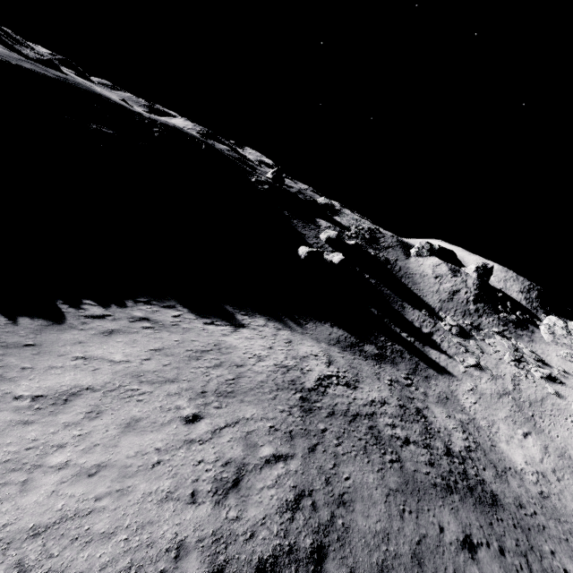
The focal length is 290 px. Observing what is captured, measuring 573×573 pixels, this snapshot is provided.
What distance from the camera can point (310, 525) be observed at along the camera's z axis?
29.8 feet

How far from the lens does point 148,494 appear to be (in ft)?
25.8

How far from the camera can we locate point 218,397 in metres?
12.2

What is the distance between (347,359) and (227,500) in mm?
15515

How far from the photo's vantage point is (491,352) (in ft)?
111

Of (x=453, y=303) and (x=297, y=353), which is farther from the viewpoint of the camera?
(x=453, y=303)

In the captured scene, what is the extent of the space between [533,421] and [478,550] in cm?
2123

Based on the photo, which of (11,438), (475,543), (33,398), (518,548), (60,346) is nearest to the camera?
(11,438)

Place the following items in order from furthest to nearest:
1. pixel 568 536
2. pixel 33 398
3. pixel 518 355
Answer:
pixel 518 355 → pixel 568 536 → pixel 33 398

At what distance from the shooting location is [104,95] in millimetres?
37344

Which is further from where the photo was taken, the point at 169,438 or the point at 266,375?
the point at 266,375

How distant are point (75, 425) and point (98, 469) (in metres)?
1.69

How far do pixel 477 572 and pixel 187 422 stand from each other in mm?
12257

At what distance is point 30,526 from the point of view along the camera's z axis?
20.9 ft

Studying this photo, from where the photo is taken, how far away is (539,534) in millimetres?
14984

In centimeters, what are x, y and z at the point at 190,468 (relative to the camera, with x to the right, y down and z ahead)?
(-302, 572, 900)

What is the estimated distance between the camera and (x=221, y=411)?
38.1 ft

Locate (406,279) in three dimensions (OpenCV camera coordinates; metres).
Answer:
(17.25, -0.97, 41.34)

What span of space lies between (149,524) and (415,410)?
18794 mm

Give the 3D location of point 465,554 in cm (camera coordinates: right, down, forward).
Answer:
(697, 1047, 1119)

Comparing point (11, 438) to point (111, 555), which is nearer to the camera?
point (111, 555)

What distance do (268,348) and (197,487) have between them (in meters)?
9.63

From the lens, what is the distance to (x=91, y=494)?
733cm
